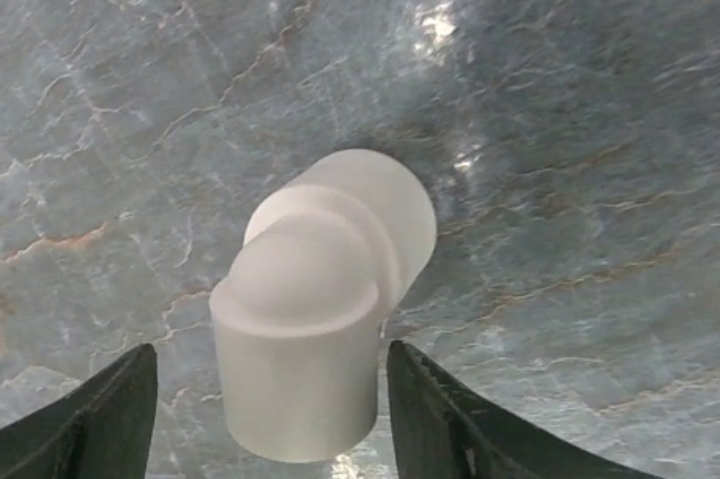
[request] Sanity check: how long is the white elbow fitting located at [341, 241] really?
[reply] 7.1 cm.
[request] the white elbow fitting located at [341, 241] broader than 2 cm
[reply] Yes.
